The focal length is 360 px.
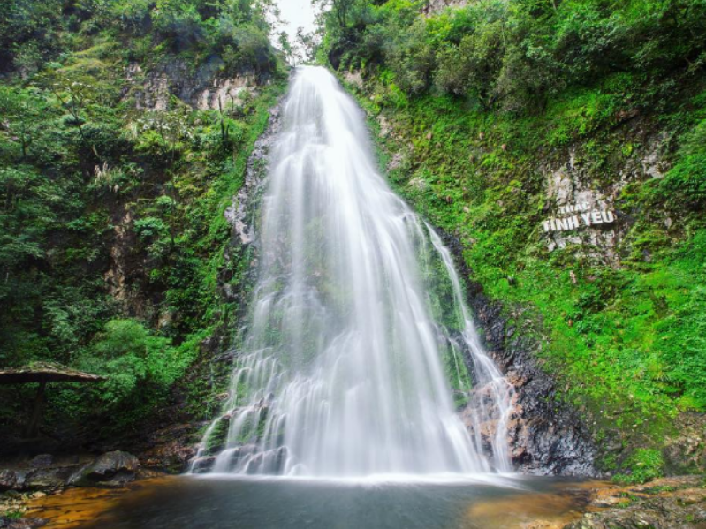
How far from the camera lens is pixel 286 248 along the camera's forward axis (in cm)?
1271

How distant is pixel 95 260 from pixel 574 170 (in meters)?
15.5

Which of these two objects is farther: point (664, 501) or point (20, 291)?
point (20, 291)

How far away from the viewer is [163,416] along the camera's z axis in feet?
30.7

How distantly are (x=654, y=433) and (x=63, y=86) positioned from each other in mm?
24977

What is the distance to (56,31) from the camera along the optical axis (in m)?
20.6

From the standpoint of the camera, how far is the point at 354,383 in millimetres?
9319

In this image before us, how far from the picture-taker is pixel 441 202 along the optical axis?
41.7 feet

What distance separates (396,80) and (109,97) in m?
14.2

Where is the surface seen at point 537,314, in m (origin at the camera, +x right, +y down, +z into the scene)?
(4.74, 1.29, 8.91)

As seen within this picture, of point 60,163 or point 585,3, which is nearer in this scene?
point 585,3

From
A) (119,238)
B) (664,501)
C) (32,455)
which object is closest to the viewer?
(664,501)

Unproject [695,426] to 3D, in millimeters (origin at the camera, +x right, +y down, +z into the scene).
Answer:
(5777, 2734, 5749)

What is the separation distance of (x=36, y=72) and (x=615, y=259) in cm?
2601

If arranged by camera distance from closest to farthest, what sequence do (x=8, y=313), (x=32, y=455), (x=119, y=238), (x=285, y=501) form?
(x=285, y=501) < (x=32, y=455) < (x=8, y=313) < (x=119, y=238)

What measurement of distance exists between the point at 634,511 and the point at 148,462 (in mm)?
9335

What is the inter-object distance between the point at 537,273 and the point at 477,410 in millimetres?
4066

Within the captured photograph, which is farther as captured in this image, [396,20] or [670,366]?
[396,20]

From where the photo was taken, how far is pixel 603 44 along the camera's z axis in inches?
379

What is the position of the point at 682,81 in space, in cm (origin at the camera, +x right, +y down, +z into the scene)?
(850, -471, 881)

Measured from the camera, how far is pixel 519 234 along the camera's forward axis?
10.4 meters

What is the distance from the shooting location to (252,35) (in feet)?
65.9

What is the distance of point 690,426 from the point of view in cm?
581
